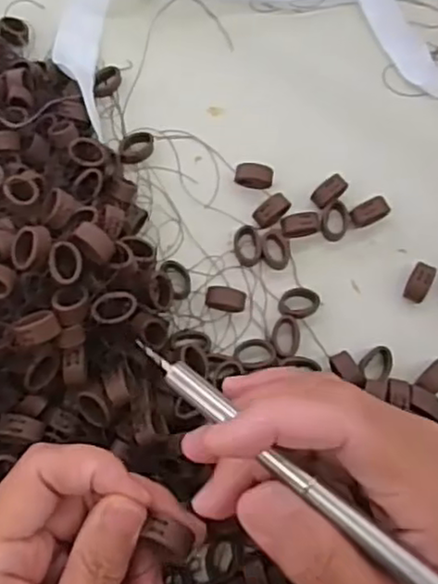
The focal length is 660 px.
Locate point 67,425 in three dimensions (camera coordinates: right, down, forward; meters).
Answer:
(-0.072, 0.062, 0.316)

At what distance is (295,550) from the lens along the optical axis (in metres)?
0.214

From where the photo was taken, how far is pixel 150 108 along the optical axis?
388 millimetres

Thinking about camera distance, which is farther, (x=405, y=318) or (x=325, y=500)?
(x=405, y=318)

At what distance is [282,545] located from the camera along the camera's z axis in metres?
0.215

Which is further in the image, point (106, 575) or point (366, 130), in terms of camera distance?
point (366, 130)

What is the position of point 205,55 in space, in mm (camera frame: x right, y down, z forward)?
(-8, -145, 396)

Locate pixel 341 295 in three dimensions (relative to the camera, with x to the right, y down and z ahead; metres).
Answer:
(0.065, 0.001, 0.361)

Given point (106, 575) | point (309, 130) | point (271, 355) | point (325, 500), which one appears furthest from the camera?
point (309, 130)

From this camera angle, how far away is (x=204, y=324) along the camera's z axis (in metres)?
0.354

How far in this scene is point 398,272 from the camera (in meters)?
0.364

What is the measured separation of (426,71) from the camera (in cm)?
38.2

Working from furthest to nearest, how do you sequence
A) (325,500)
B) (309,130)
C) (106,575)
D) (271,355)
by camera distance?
(309,130) → (271,355) → (106,575) → (325,500)

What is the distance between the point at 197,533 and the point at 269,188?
0.625 ft

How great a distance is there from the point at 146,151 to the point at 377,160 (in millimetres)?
133

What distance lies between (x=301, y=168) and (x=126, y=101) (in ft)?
0.372

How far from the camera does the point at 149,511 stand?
0.254 metres

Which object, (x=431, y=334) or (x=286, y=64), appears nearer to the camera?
(x=431, y=334)

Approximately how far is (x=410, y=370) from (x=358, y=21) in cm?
21.1

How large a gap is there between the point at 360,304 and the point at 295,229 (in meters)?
0.052

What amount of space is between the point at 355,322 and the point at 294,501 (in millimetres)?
156

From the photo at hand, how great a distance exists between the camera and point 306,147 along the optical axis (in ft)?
1.242

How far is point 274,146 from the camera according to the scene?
1.248ft
